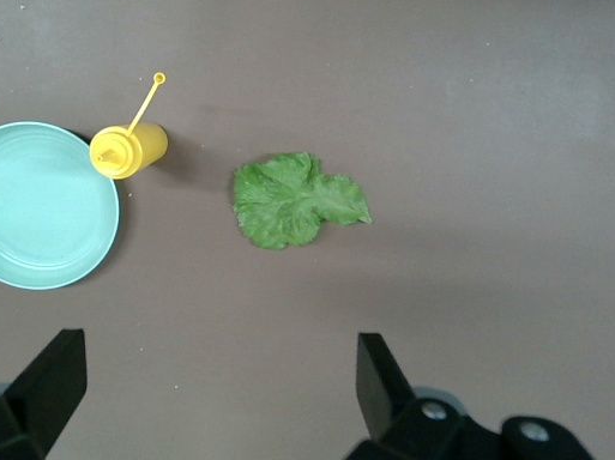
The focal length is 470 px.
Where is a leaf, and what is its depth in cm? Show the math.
Location: (283, 195)
Endpoints: (238, 215), (353, 181)
Size in the image = √((353 − 238)² + (215 − 181)²) = 120 px
Actual size ≈ 14.4 cm
Depth = focal length × actual size / size in the image = 470 × 14.4 / 120 = 56.4 cm
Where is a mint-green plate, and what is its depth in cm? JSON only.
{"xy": [32, 211], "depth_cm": 55.5}
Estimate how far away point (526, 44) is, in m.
0.544
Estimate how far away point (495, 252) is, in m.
0.577
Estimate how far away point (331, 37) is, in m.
0.539
